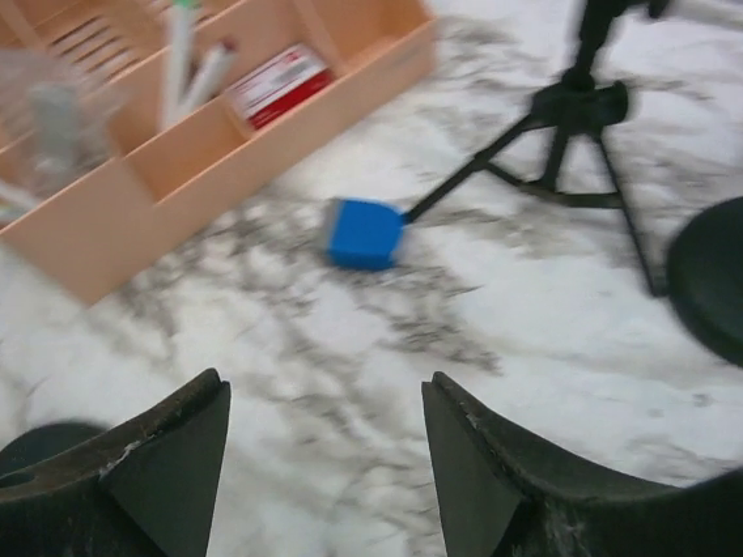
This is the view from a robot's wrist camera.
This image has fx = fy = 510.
Q: Should you shift left or right to be lined up with the black round-based stand @ (713, 255)?
A: Right.
Q: how far in front of the tool tip is the black round-based stand @ (713, 255), along the approach
Write numbers in words.
A: Five inches.
